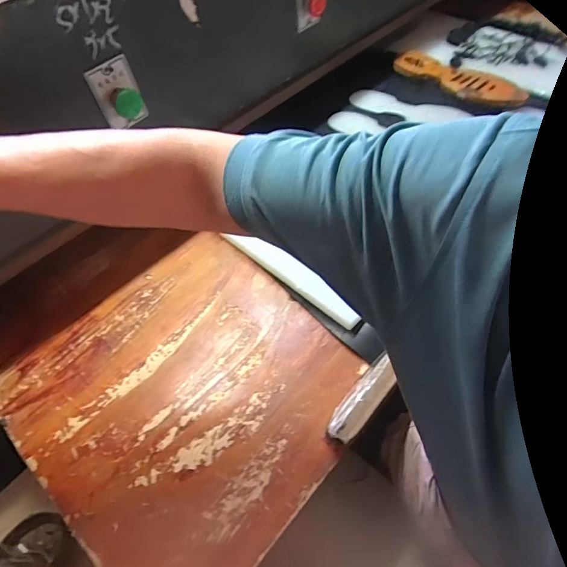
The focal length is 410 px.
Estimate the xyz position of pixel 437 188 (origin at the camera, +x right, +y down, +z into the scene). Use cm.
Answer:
(9.2, -5.7, 24.3)

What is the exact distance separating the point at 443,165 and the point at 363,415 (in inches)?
14.55

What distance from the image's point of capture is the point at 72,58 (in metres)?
0.508

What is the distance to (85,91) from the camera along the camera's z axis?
1.758 ft

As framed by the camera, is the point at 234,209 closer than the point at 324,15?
Yes

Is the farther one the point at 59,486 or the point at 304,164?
the point at 59,486

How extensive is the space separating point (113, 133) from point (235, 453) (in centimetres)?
38.5

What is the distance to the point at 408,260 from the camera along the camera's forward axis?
0.271 m

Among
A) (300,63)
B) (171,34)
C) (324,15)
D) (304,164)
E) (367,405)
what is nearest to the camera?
(304,164)

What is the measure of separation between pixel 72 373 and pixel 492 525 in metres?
0.532

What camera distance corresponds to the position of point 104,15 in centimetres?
51.0

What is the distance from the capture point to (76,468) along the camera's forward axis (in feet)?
1.630

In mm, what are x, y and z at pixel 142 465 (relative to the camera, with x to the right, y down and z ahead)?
(-172, 223, 496)

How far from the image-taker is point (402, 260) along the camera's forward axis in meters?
0.272

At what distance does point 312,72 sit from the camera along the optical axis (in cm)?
79.2

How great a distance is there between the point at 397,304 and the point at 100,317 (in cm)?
49.2

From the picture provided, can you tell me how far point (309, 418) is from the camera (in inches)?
20.87

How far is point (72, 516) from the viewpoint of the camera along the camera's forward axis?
1.523ft

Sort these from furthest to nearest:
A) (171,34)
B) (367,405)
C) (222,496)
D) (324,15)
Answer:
(324,15) > (171,34) > (367,405) > (222,496)

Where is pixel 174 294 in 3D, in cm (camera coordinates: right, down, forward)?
(-17.5, 1.7, 64.9)

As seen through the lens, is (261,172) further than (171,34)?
No

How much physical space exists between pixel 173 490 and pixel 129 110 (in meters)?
0.528

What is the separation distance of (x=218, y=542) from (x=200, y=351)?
23.8 centimetres
